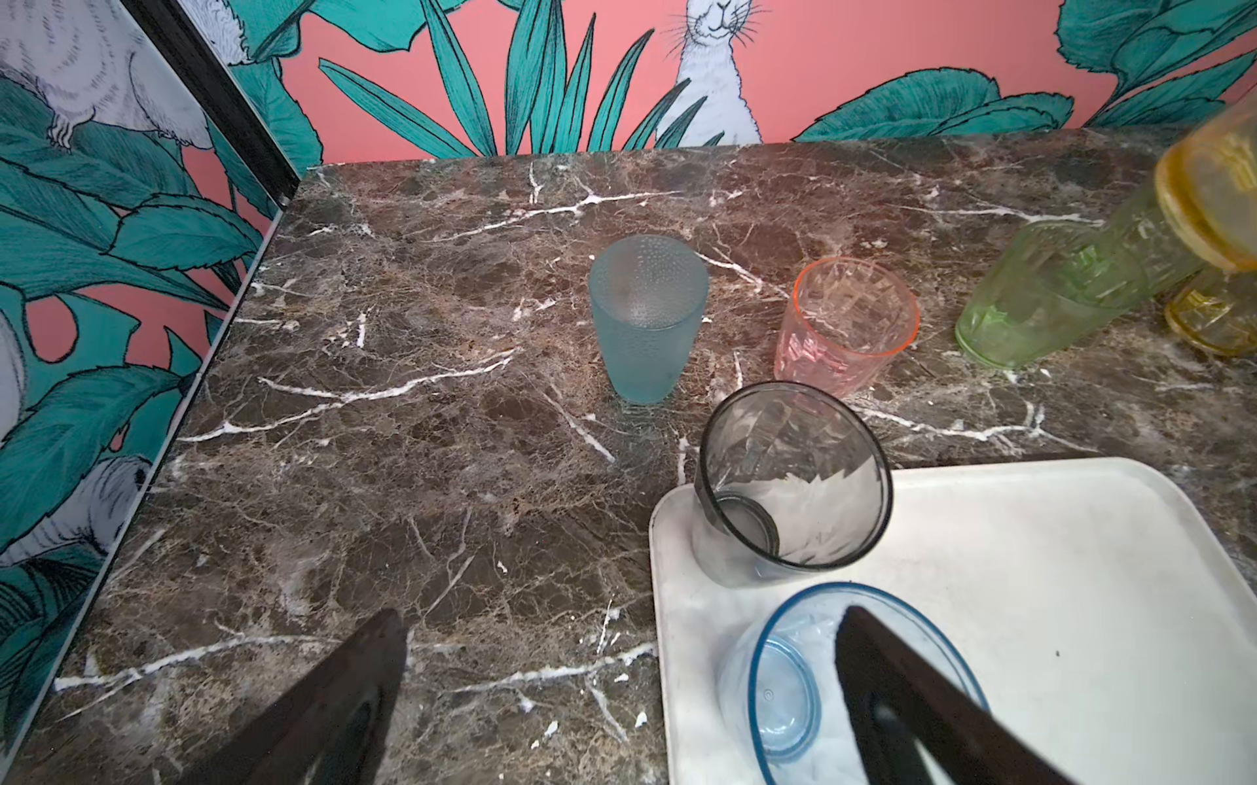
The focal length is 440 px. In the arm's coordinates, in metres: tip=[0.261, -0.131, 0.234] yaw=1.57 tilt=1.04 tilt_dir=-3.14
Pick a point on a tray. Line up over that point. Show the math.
Tray: at (1062, 565)
Going straight down, the gripper lands at: (612, 667)
Error right in the image ≈ 0.308 m
Error up in the image ≈ 0.052 m
Image right, in the arm's axes = (cos(yaw), sin(yaw)) = (cos(1.57), sin(1.57)) = (0.001, 1.000)
Image up, in the arm's axes = (-sin(yaw), cos(yaw)) = (-1.000, 0.001)
Move = error right × image right + error up × image up = 0.308 × (0.001, 1.000) + 0.052 × (-1.000, 0.001) = (-0.052, 0.308) m
Target = tip + move = (0.261, -0.131) + (-0.052, 0.308) = (0.209, 0.177) m
Length of the move = √((-0.052)² + 0.308²) = 0.312 m
Lined up before moving (within 0.02 m)? 0.312 ≥ 0.02, so no
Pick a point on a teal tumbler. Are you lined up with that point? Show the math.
Teal tumbler: at (648, 276)
Going straight down, the gripper lands at: (612, 667)
Error right in the image ≈ 0.025 m
Error up in the image ≈ 0.205 m
Image right, in the arm's axes = (cos(yaw), sin(yaw)) = (cos(1.57), sin(1.57)) = (0.001, 1.000)
Image up, in the arm's axes = (-sin(yaw), cos(yaw)) = (-1.000, 0.001)
Move = error right × image right + error up × image up = 0.025 × (0.001, 1.000) + 0.205 × (-1.000, 0.001) = (-0.205, 0.025) m
Target = tip + move = (0.261, -0.131) + (-0.205, 0.025) = (0.056, -0.106) m
Length of the move = √((-0.205)² + 0.025²) = 0.207 m
Lined up (within 0.02 m)? 0.207 ≥ 0.02, so no
